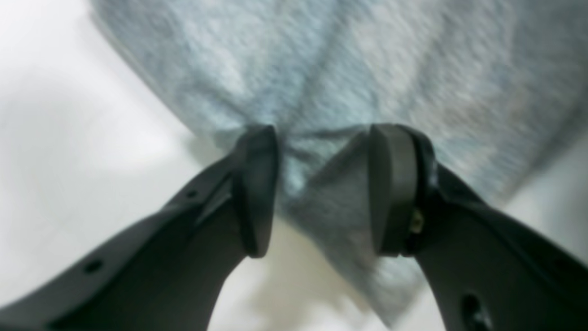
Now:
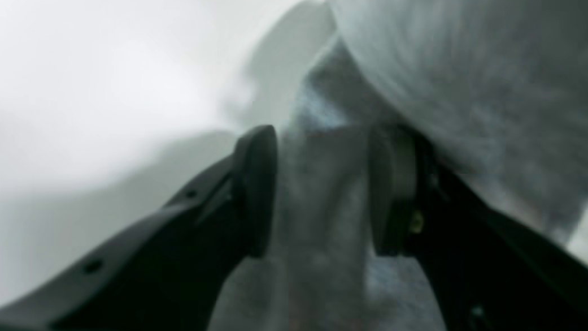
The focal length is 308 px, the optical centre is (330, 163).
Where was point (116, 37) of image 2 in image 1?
out of view
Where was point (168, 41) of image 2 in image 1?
out of view
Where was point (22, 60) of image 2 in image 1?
out of view
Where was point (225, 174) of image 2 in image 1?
on the gripper
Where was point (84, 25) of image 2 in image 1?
out of view
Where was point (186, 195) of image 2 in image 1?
on the gripper
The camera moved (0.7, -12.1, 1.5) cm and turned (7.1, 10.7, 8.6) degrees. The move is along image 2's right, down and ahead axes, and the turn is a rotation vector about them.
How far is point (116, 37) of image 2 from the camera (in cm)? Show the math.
In image 1: out of view, so can't triangulate
Depth by eye ≈ 10.6 cm
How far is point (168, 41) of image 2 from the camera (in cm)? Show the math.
In image 1: out of view, so can't triangulate
Depth by eye ≈ 11.0 cm
